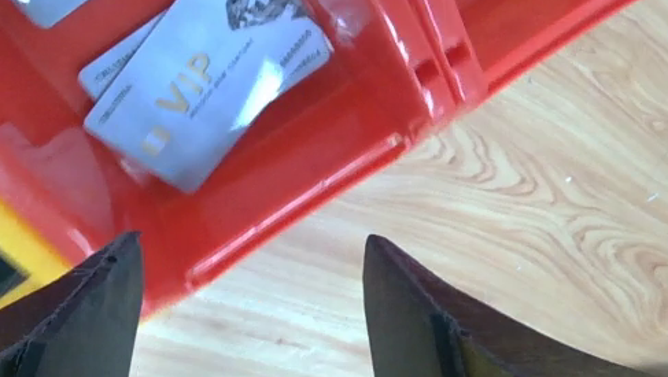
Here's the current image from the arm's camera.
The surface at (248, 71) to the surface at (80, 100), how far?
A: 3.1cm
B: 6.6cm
B
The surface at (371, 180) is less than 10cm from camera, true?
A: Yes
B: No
B
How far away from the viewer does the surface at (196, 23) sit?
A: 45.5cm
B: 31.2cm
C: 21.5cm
C
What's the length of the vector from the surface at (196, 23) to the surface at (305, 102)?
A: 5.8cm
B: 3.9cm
A
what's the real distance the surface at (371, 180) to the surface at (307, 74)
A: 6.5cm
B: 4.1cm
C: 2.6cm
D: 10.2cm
A
